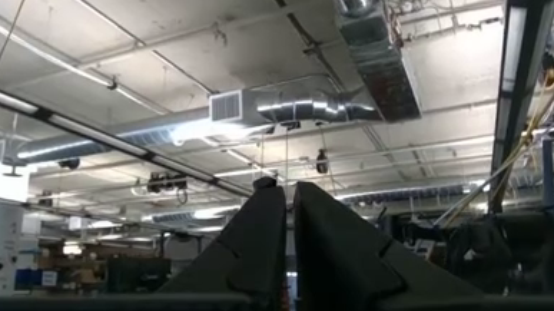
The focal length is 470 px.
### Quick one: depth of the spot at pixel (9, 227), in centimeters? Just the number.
476

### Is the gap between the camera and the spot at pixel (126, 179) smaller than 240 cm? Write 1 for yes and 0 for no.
0

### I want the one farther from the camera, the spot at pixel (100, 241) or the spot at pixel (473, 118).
spot at pixel (100, 241)

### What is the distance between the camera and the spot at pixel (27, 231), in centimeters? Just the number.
490

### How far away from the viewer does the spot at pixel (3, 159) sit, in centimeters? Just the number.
416

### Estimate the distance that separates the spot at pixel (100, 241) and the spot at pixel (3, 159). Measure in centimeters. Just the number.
136

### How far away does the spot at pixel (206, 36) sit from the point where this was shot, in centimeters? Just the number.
302

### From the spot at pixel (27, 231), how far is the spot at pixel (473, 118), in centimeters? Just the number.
465

